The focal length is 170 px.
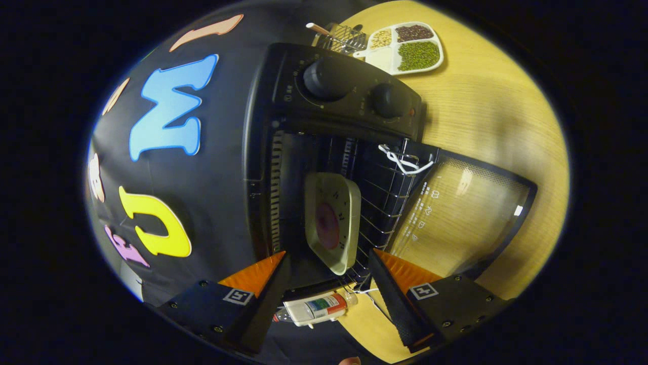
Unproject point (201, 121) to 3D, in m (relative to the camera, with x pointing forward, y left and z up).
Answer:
(0.310, 0.335, 0.196)

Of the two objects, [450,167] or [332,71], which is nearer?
[332,71]

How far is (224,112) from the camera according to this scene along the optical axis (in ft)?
1.079

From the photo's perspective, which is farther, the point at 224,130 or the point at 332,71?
the point at 224,130

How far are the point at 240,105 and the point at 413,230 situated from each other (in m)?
0.479

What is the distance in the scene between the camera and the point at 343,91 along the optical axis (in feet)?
0.309

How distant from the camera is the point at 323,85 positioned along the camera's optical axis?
85 mm

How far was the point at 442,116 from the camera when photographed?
0.437 feet

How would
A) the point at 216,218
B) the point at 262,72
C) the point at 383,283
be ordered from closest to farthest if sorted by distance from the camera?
the point at 262,72
the point at 383,283
the point at 216,218

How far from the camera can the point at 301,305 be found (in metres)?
0.265

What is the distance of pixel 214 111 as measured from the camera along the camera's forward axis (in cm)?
31.5

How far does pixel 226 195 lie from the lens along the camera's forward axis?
0.435 meters

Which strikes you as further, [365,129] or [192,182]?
[192,182]

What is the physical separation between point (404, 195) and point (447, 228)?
6.3cm

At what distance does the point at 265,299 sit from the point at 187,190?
48.8 centimetres

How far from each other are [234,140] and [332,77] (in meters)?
0.390

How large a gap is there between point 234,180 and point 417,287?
0.493 metres

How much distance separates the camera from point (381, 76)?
0.106 meters

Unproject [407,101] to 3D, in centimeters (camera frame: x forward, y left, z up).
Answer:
(11.3, -7.3, 8.6)

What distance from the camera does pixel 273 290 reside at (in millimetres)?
87

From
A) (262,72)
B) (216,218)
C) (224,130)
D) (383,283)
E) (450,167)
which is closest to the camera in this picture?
(262,72)

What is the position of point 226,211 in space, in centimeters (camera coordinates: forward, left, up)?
(45.2, 32.0, -9.2)

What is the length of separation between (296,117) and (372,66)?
89mm
